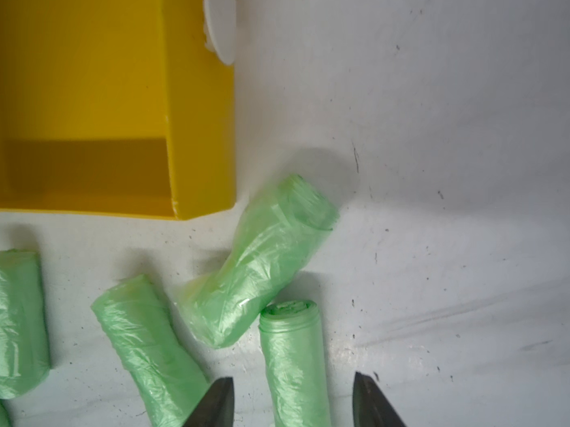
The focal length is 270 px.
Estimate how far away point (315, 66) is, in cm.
16.3
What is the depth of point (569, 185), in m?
0.146
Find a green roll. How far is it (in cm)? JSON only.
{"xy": [289, 322], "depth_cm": 16.0}
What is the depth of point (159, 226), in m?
0.202
